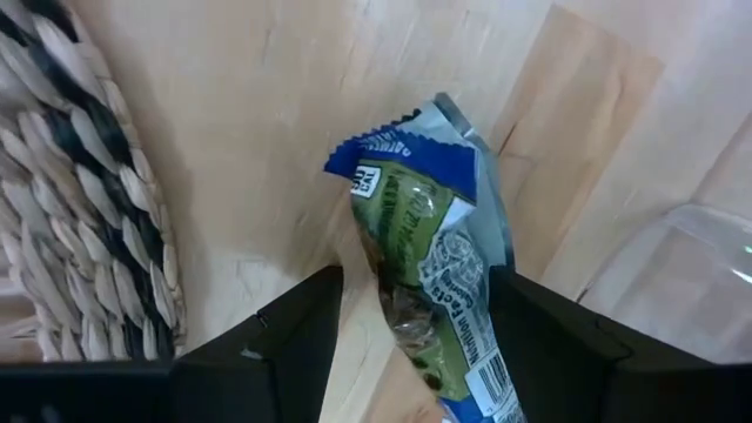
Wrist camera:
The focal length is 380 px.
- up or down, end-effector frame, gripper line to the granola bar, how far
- Up by 2.0 centimetres
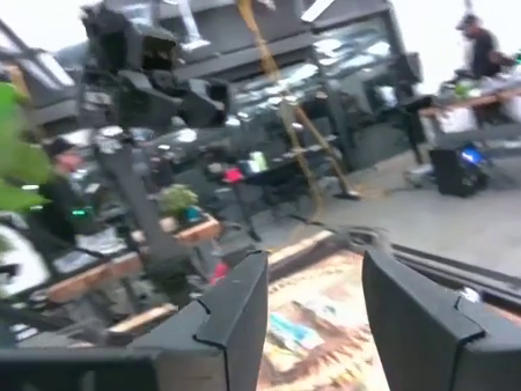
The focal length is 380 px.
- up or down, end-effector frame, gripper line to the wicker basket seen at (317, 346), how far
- Down by 29.4 centimetres
